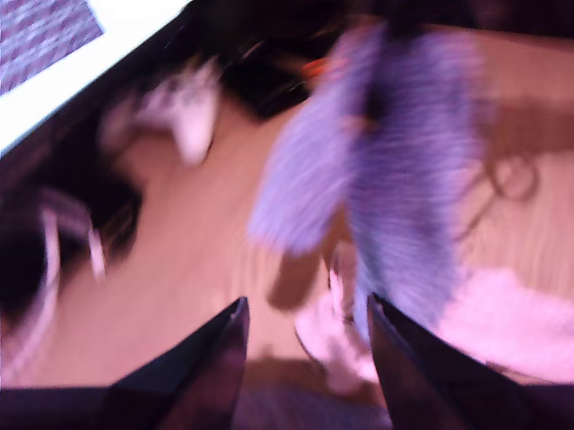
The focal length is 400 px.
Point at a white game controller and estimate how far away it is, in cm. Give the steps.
Location: (182, 105)
Endpoints: (120, 100), (216, 113)
Apparent size = √((216 - 120)² + (113 - 100)²) = 97 px
Actual size ≈ 12.2 cm
Distance from the camera = focal length × actual size / apparent size = 400 × 12.2 / 97 = 50.3 cm
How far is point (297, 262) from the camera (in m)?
0.387
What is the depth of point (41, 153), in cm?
51.4
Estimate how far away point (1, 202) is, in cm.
44.7
